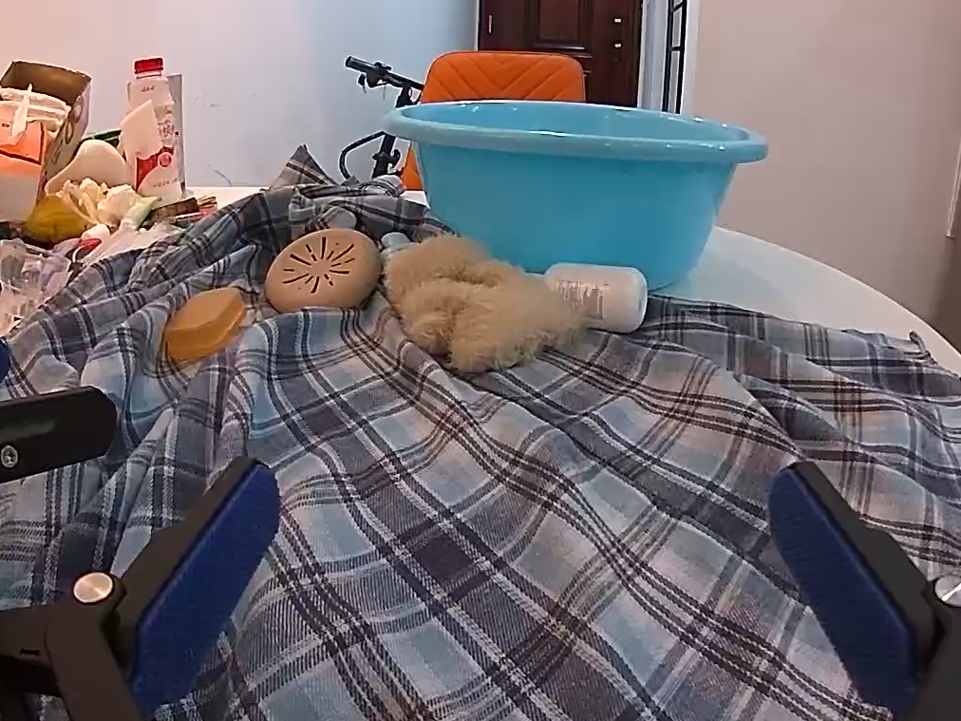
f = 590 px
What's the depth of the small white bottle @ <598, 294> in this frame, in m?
0.337 metres
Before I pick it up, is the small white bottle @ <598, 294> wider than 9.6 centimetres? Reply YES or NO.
NO
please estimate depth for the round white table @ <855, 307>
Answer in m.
0.421 metres
